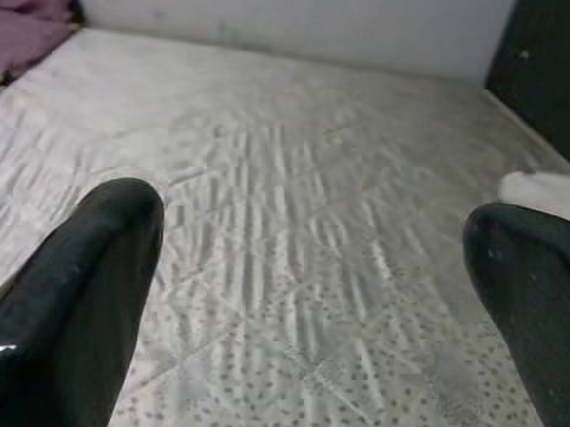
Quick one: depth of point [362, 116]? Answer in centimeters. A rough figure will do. About 119 centimeters from the camera.
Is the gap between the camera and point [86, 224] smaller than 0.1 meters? Yes
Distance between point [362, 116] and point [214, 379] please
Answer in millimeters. Roughly 825 millimeters in a straight line.
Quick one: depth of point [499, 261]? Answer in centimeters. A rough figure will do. It's about 9 centimeters away.
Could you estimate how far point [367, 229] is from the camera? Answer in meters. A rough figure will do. Roughly 0.80 meters.
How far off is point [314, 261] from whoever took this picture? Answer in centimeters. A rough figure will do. About 71 centimeters.
